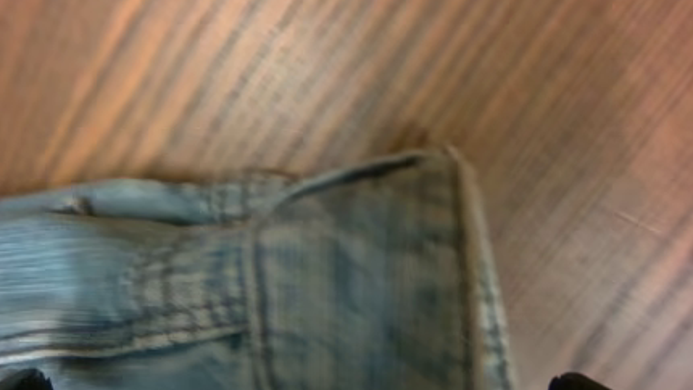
What's the depth to the spot at column 444, row 279?
Answer:
149 mm
Distance between the spot at column 455, row 126 and the spot at column 424, row 163 please
Answer:
14 mm
Estimate the true distance between the spot at column 484, row 65 and the spot at column 432, row 81.
Answer:
14 mm
Checking: how far is the spot at column 432, row 81 from my camera right now?
Answer:
150 mm
If I'm looking through this camera, how far away is the spot at column 589, row 319?
Answer:
159 mm
